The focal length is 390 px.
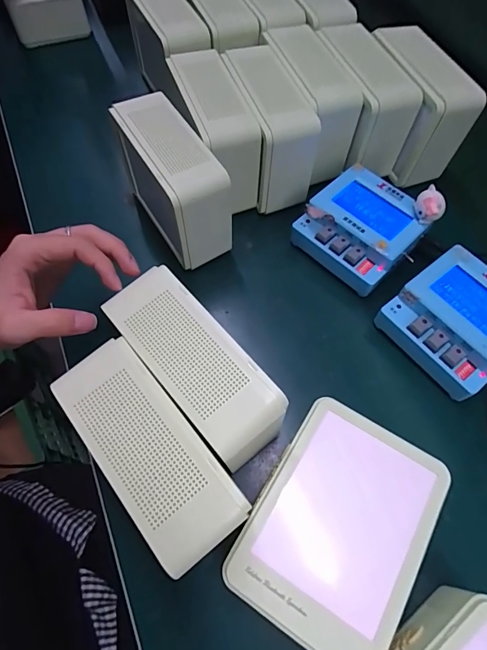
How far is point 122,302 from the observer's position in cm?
26.9

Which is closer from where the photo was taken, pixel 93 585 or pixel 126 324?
pixel 126 324

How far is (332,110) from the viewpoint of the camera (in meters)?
0.366

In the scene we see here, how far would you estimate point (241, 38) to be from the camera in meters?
0.430

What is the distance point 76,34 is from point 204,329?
1.949 feet

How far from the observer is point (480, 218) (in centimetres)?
53.0

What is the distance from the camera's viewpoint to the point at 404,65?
0.388m

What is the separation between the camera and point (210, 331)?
258 millimetres

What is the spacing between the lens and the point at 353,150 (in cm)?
41.4

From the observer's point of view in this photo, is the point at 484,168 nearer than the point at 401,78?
No

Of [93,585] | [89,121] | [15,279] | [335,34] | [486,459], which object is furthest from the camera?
[89,121]

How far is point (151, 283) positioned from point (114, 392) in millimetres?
80

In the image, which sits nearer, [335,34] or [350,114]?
[350,114]

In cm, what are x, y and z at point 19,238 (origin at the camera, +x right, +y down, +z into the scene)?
(-15.1, -5.9, 26.2)

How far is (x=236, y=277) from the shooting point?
0.400 meters

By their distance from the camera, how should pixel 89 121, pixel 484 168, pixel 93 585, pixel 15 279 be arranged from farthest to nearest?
pixel 89 121, pixel 484 168, pixel 93 585, pixel 15 279

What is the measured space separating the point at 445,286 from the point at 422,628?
0.837 ft

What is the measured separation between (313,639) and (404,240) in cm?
31.5

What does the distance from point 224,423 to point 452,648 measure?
0.597 feet

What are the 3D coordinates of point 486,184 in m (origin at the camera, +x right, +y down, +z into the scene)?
(0.323, -0.186, 0.514)

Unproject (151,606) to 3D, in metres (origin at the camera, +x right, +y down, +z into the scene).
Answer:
(-0.067, 0.207, 0.284)

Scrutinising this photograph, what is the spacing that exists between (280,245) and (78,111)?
54.2 centimetres

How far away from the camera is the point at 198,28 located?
44.6 cm
